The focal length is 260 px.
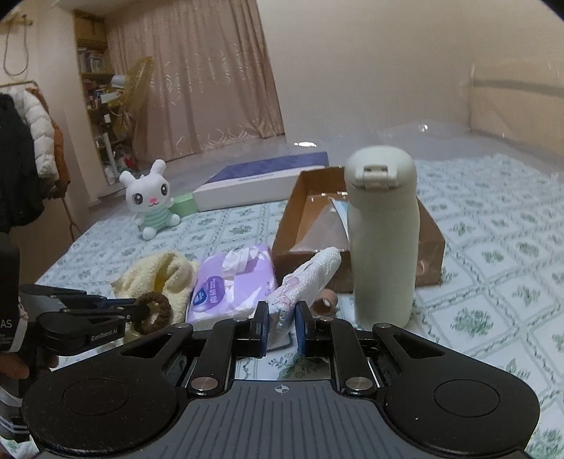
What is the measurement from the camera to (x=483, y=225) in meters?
0.364

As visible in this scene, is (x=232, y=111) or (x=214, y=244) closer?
(x=214, y=244)

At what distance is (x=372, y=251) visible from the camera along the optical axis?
0.216 m

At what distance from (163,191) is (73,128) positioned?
153.7cm

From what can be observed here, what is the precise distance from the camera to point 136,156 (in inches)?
82.14

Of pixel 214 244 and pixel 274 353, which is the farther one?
pixel 214 244

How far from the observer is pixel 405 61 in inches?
43.94

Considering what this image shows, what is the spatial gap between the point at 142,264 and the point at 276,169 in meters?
0.493

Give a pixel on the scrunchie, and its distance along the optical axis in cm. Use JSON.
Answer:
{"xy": [154, 314], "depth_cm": 26.2}

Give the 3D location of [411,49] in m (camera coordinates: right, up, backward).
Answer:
(0.754, 1.127, -1.071)

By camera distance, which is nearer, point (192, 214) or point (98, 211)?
point (192, 214)

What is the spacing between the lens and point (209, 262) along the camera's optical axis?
32.4 centimetres

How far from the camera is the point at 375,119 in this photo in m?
1.300

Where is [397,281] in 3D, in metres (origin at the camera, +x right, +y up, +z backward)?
(0.106, -0.034, -0.223)

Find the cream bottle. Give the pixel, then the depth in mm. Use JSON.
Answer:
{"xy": [384, 240], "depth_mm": 205}

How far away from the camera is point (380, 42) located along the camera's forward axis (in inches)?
42.40

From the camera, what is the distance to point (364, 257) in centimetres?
22.6

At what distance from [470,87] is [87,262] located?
6.846 feet

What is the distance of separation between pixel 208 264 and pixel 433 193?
47.6 cm
